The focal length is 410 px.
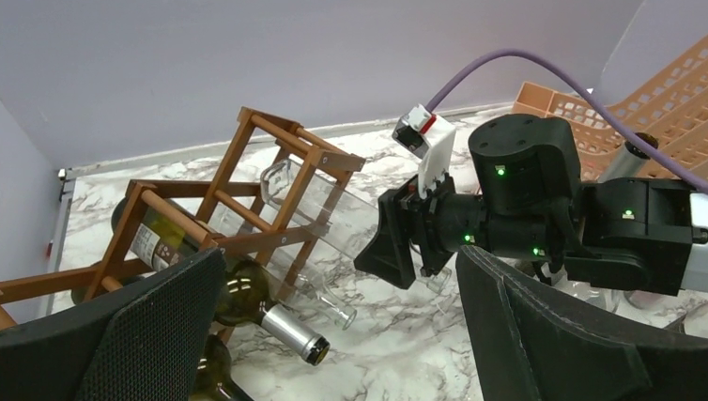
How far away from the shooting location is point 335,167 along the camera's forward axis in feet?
1.666

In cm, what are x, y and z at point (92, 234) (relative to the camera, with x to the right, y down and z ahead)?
(-41.7, 5.4, 65.0)

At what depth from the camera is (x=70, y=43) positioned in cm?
59.8

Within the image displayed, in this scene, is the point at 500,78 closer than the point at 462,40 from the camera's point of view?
No

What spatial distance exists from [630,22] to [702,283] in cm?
83.3

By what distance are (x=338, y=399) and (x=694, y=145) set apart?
0.576 meters

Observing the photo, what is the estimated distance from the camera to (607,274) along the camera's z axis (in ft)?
0.951

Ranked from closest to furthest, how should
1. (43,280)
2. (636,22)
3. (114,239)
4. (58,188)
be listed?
(43,280) → (114,239) → (58,188) → (636,22)

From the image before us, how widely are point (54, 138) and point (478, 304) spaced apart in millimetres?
811

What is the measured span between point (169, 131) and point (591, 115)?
32.48 inches

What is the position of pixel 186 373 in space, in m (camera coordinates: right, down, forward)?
(-0.047, 0.049, 0.115)

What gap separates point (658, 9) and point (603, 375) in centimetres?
104.2

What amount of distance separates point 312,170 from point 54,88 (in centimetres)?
47.9

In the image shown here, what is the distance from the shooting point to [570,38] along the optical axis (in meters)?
0.860

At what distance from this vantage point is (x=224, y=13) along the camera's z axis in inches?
24.61

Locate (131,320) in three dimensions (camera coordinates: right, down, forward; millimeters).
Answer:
(-48, 26, 87)

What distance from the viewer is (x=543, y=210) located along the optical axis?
1.016ft

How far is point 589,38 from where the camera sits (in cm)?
87.5

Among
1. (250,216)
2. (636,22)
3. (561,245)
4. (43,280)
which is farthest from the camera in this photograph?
(636,22)

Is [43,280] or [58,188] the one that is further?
[58,188]

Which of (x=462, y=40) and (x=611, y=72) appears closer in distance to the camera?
(x=462, y=40)

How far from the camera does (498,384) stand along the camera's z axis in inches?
4.34

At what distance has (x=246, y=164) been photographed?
0.766m
